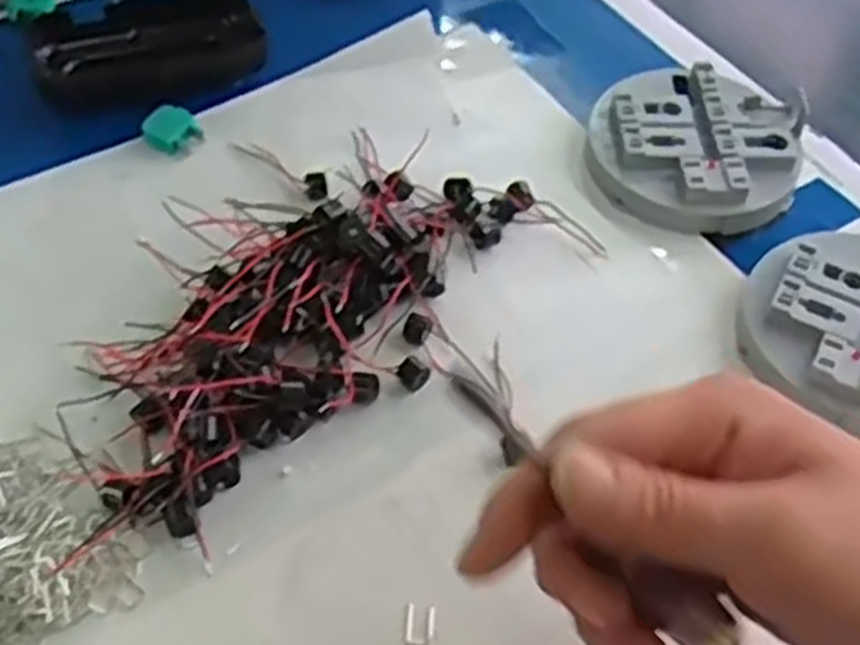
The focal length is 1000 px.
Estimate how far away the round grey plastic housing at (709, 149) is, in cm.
48.4
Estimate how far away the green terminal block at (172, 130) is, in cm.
47.5
